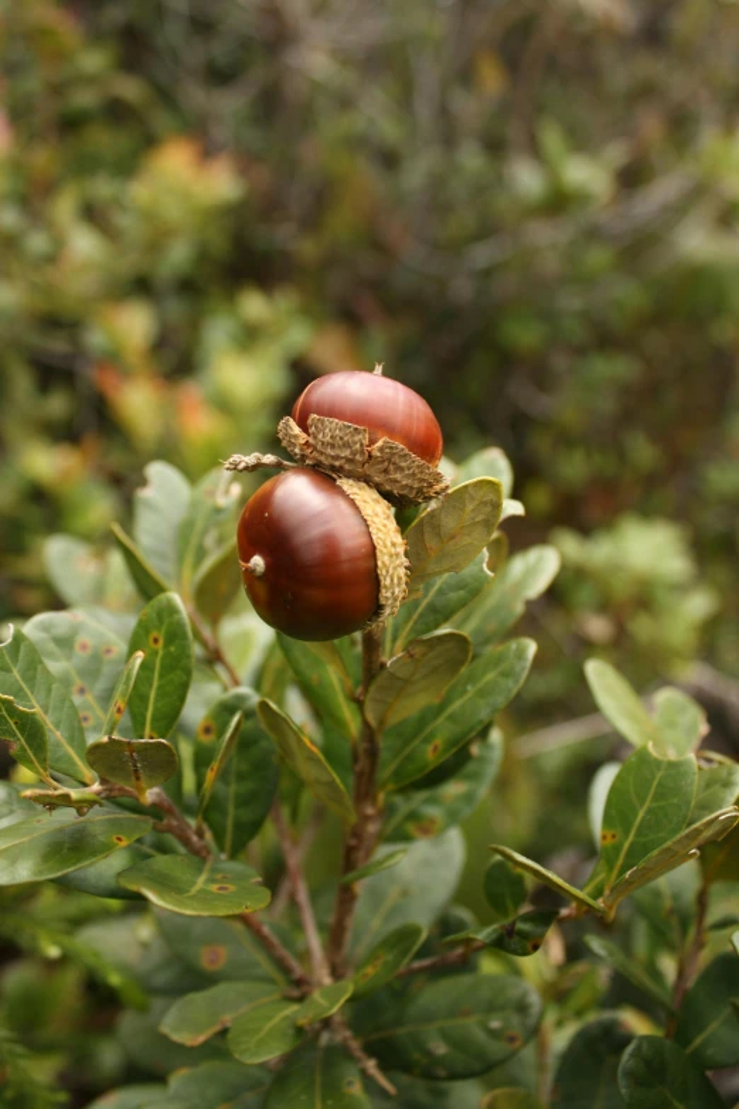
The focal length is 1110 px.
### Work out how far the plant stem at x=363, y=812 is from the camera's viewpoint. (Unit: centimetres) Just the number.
16.9

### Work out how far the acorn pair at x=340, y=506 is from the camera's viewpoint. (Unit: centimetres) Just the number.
13.8

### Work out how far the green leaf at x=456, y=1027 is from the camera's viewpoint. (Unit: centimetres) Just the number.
17.6

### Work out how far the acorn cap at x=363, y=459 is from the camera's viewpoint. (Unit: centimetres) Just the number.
14.0

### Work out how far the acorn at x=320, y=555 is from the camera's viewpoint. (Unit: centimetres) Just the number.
13.5

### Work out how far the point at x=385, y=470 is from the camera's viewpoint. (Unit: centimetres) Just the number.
14.1

